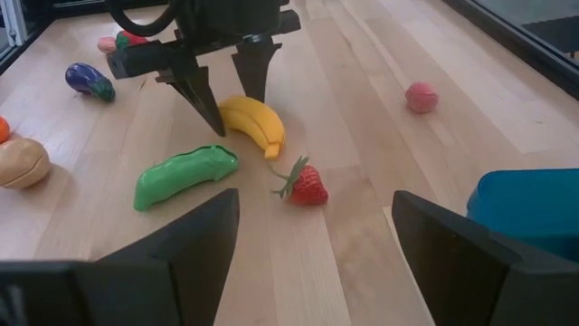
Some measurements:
Would moving the round yellow fruit @ (x=24, y=162) rightward in the camera view bring it horizontally closer to the blue tupperware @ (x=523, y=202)? yes
Is there more horizontal room between the blue tupperware and the left edge of the photo than between it and the right edge? yes
If I want a cropped picture showing the strawberry @ (x=304, y=189) without the round yellow fruit @ (x=24, y=162), should I cut from the right or left side? left
